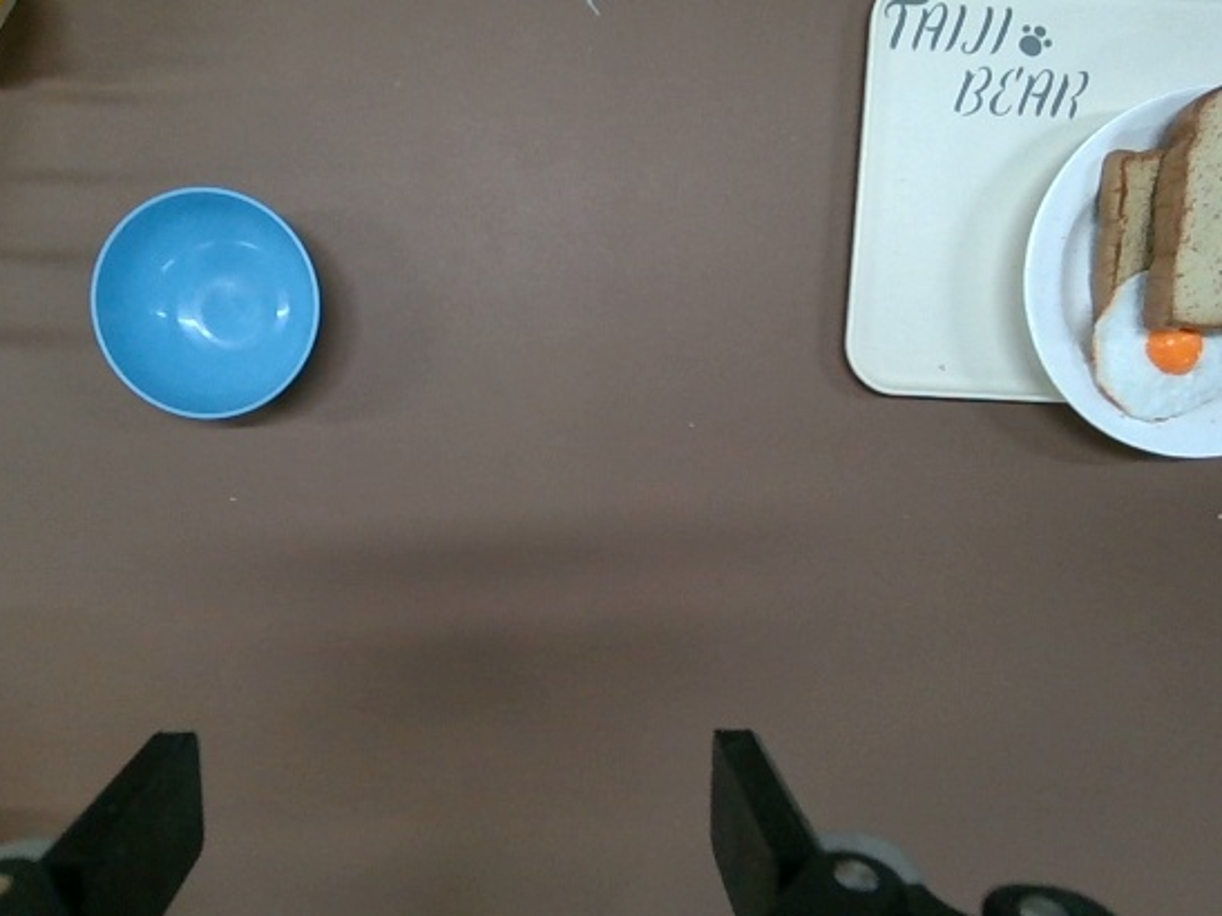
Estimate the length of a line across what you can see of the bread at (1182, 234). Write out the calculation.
Physical span ≈ 12.7 cm
Endpoints: (1182, 112), (1182, 327)
Apparent span = 327 - 112 = 215 px
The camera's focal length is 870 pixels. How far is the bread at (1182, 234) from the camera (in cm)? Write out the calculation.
Distance = focal length * physical span / apparent span = 870 * 12.7 / 215 = 51.4 cm
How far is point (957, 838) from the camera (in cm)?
57.2
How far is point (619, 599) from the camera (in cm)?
56.8
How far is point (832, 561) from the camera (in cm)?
56.4
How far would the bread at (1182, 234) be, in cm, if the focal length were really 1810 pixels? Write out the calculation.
Distance = focal length * physical span / apparent span = 1810 * 12.7 / 215 = 106.9 cm
